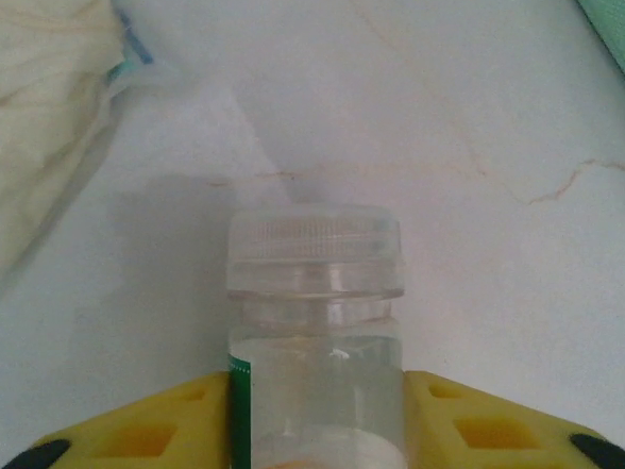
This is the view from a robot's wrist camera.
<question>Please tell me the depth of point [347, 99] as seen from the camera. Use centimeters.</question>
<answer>About 12.4 cm from the camera.</answer>
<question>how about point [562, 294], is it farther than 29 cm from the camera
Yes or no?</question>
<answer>No.</answer>
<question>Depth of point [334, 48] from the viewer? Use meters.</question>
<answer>That's 0.122 m.</answer>
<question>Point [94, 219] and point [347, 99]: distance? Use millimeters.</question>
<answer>Roughly 77 mm.</answer>
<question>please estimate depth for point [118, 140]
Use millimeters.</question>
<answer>105 mm from the camera.</answer>
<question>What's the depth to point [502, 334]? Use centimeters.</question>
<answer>Looks like 14.5 cm.</answer>
